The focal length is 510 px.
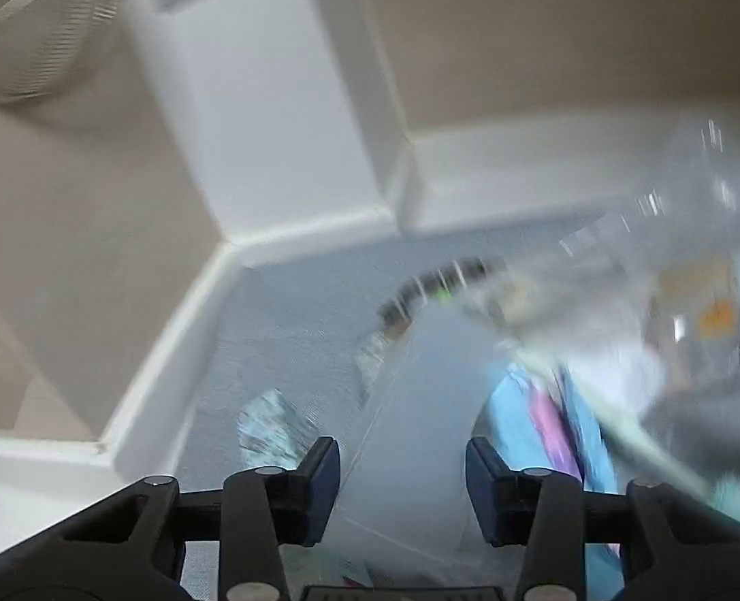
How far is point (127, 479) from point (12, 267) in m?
0.145

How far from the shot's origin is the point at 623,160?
451 mm

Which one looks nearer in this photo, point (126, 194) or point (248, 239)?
point (126, 194)

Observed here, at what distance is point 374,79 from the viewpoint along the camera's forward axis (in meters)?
0.424

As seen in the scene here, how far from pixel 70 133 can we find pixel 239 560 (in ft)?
1.023

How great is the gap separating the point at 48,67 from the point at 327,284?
0.842 feet

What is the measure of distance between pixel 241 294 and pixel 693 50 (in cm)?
48.2

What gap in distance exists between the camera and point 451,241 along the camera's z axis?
377mm

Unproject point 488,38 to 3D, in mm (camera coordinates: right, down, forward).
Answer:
(108, -251, 429)

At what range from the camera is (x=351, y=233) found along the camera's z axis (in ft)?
1.331

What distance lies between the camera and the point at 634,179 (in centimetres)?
43.7

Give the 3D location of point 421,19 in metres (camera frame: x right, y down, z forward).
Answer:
(0.044, -0.267, 0.429)

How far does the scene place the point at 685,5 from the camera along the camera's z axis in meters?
0.357

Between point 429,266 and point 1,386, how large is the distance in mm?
307

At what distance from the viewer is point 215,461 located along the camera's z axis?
285mm

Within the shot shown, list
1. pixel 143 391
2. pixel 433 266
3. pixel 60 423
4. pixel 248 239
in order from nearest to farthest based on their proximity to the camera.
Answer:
pixel 60 423 → pixel 143 391 → pixel 433 266 → pixel 248 239

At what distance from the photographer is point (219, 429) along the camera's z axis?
11.94 inches

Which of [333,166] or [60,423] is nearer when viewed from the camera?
[60,423]

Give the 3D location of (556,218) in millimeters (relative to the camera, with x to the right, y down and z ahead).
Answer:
(141, -64, 366)

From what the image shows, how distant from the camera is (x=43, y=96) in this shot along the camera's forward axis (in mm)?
254

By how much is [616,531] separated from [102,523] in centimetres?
9.8

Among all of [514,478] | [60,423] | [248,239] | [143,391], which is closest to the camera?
[514,478]
